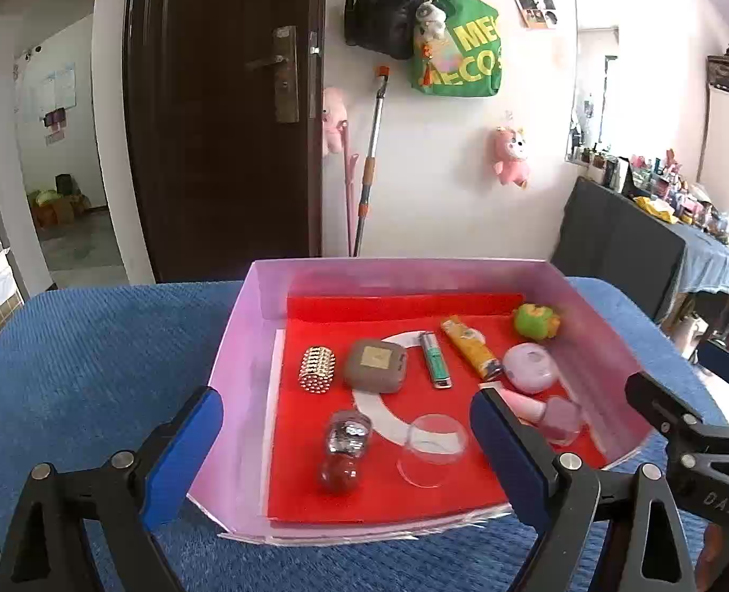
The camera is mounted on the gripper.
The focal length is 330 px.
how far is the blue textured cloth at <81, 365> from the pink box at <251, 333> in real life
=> 202 mm
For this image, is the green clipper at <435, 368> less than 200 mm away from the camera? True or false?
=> False
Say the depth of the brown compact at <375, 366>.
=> 257 mm
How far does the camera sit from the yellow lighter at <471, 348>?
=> 292 mm
